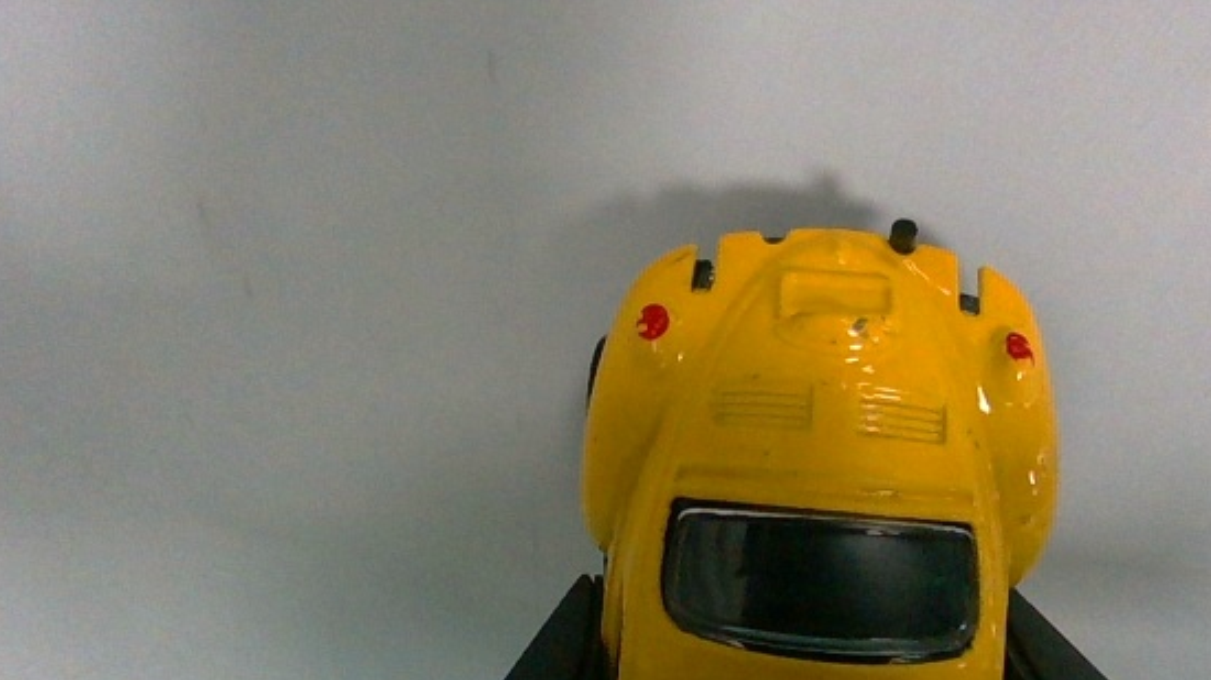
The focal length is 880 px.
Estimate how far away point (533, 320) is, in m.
0.116
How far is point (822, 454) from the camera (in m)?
0.075
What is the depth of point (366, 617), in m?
0.150
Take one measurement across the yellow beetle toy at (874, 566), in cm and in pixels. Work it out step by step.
Physical size ≈ 4.1 cm
Endpoints: (608, 566), (1031, 566)
Size in the image = 1031 - 608 = 423 px
